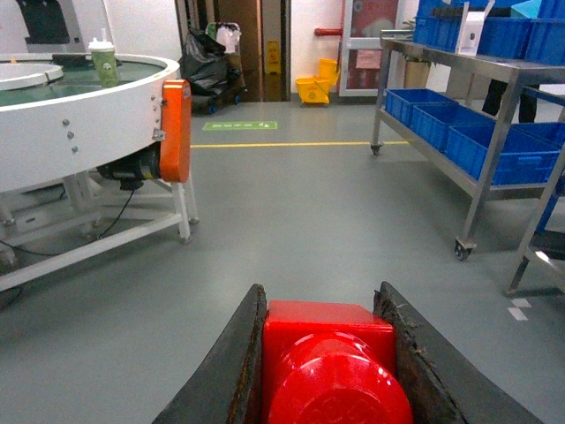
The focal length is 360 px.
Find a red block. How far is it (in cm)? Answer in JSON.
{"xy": [332, 366], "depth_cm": 6.8}
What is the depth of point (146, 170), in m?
1.542
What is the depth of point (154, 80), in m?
1.440
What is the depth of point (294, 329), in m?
0.082
